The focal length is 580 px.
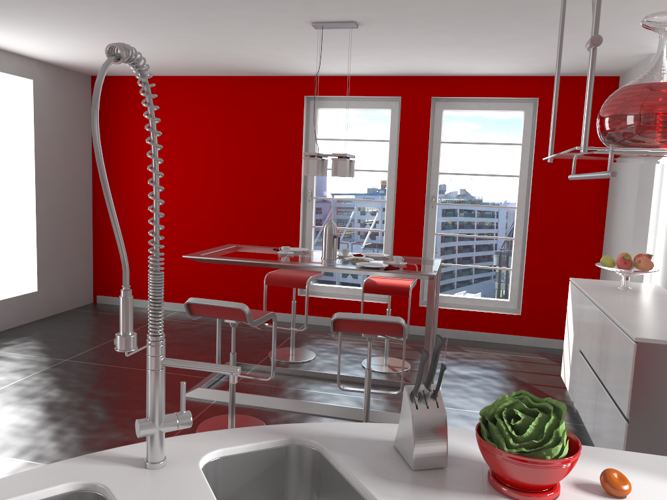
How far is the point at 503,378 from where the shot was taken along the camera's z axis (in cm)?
471

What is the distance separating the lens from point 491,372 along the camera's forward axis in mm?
4866

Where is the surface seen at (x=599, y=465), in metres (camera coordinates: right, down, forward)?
(0.66, 0.53, 1.43)

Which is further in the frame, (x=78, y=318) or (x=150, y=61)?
(x=78, y=318)

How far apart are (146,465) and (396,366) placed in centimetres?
370

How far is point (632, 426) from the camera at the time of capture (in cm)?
275

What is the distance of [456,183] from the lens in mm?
5834

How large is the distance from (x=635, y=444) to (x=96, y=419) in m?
3.06

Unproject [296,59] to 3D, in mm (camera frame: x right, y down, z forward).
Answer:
(-327, -1695, 5140)

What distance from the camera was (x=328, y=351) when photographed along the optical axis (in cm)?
526

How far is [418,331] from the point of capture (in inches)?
234

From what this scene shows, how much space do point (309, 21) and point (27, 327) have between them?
4.05 metres

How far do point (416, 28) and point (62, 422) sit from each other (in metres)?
3.43

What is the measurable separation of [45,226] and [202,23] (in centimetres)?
310

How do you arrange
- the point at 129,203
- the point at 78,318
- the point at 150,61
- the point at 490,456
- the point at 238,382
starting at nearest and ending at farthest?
the point at 490,456 < the point at 238,382 < the point at 150,61 < the point at 78,318 < the point at 129,203

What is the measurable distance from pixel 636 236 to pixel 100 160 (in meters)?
4.45

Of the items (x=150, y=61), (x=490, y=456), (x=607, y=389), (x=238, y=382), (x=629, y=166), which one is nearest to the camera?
(x=490, y=456)

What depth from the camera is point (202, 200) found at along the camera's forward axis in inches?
250

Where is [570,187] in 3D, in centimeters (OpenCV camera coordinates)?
(225, -59, 548)

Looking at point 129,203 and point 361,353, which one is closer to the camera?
point 361,353

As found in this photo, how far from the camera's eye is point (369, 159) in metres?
6.01

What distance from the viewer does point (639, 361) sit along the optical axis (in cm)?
271
